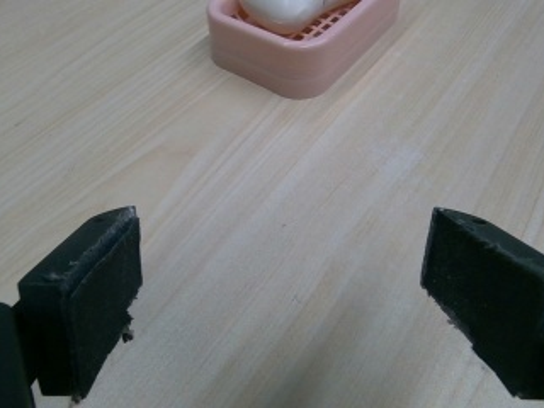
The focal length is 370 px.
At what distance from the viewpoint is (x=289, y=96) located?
0.724 feet

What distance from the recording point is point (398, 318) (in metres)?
0.15

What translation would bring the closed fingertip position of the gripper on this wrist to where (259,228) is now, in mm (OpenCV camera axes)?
(-9, 5, 61)

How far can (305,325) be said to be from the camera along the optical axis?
149mm

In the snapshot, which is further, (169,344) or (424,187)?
(424,187)

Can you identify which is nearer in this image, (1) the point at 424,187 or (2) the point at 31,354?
(2) the point at 31,354

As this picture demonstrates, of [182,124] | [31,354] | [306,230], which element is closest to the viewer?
[31,354]

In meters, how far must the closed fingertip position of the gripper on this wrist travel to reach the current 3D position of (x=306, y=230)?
0.06

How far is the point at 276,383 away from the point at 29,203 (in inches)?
5.96

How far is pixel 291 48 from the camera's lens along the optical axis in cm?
19.7

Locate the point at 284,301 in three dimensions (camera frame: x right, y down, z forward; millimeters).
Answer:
(5, 41, 155)

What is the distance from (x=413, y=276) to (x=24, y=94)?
0.25 metres

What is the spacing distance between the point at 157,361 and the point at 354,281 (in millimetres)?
87

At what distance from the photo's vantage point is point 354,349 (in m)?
0.14

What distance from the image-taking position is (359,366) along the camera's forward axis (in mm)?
141

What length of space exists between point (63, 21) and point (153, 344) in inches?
10.45

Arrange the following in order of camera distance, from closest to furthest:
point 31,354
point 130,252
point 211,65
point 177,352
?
1. point 31,354
2. point 130,252
3. point 177,352
4. point 211,65

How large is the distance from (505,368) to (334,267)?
89 millimetres

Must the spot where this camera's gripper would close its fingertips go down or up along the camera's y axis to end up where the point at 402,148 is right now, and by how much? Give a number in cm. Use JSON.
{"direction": "up", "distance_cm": 3.6}

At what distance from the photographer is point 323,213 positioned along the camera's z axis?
17.8 cm

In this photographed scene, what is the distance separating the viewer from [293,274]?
0.16 metres

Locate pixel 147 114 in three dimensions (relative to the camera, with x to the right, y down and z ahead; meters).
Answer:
(-0.075, -0.054, 0.217)

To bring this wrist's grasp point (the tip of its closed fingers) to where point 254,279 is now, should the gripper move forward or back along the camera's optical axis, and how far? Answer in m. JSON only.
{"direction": "forward", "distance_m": 0.047}

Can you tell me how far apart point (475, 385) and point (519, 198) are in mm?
93

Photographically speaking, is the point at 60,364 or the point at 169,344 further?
the point at 169,344

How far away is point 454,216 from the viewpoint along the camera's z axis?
0.298 ft

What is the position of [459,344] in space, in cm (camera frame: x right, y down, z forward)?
(7.2, 5.4, 14.6)
